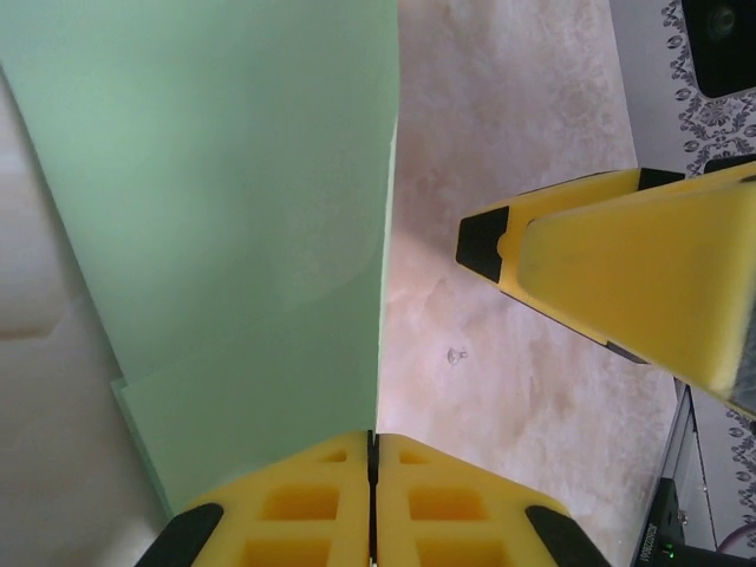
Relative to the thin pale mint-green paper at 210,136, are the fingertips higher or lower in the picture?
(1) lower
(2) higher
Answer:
1
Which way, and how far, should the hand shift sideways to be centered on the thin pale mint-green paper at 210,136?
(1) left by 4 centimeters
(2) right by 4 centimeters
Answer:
1
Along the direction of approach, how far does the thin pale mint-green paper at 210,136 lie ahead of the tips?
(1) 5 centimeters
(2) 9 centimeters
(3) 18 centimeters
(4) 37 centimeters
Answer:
1
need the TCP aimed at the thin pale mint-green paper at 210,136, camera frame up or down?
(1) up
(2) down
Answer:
1
